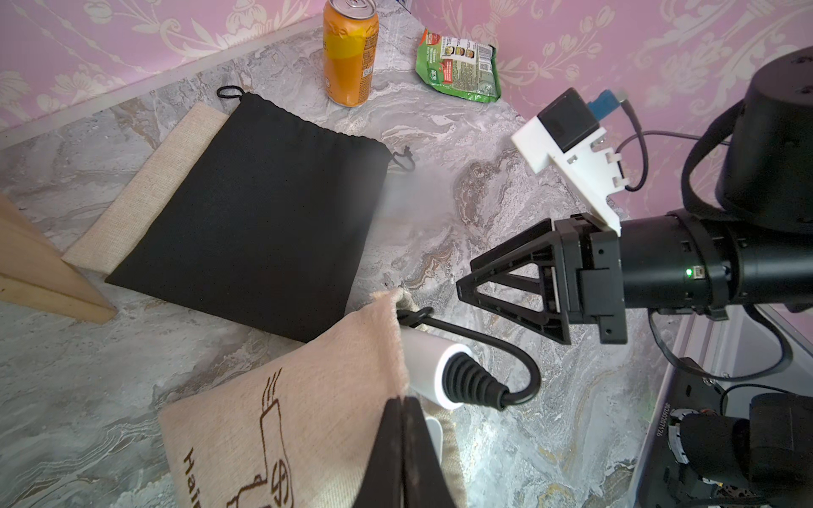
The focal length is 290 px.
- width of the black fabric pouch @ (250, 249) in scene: 0.201m
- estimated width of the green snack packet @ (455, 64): 0.141m
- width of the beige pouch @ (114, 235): 0.047m
